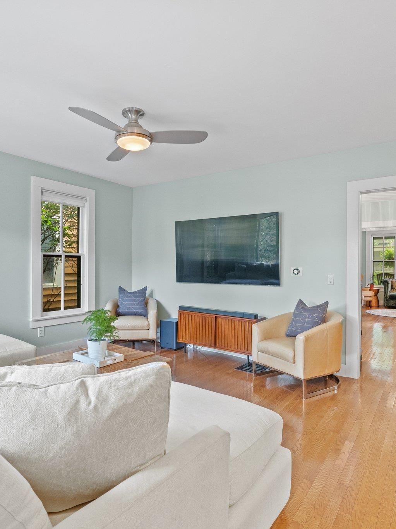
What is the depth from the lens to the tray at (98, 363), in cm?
296.4
